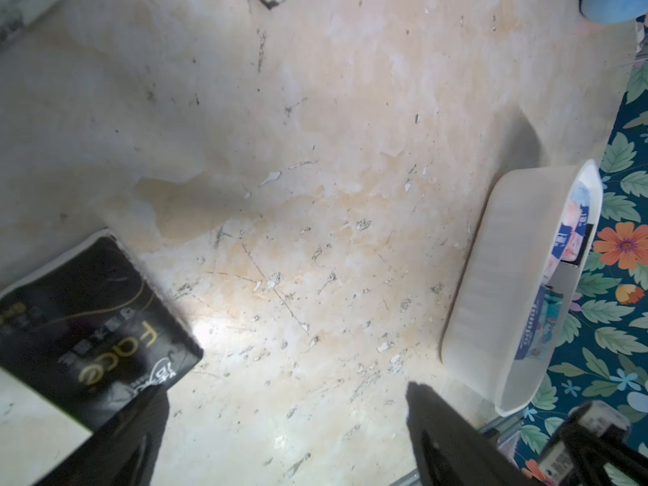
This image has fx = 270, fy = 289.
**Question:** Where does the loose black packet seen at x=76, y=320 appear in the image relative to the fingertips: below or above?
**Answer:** above

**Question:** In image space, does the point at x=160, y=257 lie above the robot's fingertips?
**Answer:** yes

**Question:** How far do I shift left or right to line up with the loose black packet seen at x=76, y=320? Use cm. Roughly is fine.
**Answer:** 7 centimetres to the left

